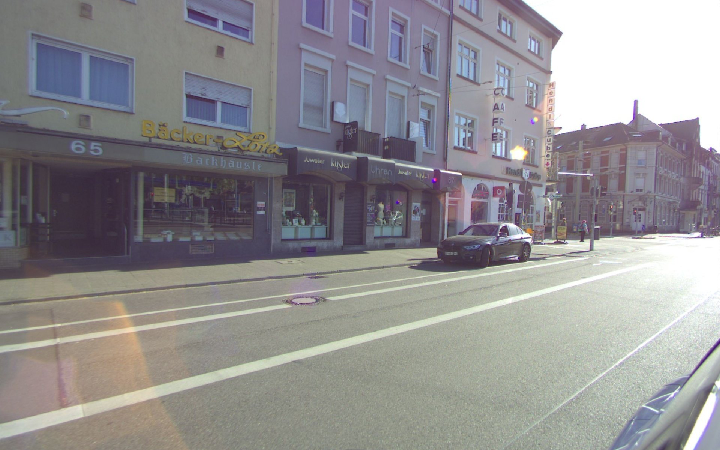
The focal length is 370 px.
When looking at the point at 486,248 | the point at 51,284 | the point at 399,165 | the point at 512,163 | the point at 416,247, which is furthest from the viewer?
the point at 512,163

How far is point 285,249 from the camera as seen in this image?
1375cm

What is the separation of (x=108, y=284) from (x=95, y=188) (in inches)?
263

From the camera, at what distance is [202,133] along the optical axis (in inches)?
405

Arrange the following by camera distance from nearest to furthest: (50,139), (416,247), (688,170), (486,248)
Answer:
(50,139), (486,248), (416,247), (688,170)

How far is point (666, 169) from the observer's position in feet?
157

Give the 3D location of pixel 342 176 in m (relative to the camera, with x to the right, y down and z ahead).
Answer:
(-0.49, -1.70, 14.93)

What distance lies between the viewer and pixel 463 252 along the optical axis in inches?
484

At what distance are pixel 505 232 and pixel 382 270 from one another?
197 inches

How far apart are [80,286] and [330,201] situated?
9.25 m

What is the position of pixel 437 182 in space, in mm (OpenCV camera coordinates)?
(3885, -1774, 17689)

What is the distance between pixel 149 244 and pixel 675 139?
70481 mm

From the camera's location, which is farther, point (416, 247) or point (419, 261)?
point (416, 247)

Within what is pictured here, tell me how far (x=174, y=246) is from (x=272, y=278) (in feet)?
12.9

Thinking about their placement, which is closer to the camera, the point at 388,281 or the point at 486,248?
the point at 388,281

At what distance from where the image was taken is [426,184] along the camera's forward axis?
17.2 metres

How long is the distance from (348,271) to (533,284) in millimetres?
4864

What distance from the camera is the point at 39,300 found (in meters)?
6.64

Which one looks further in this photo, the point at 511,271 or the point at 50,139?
the point at 511,271

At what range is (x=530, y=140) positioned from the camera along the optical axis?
89.4 feet

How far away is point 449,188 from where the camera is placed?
1964 cm

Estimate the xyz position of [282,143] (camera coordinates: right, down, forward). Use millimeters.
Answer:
(-2611, -2680, 13386)

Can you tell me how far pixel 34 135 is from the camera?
802cm
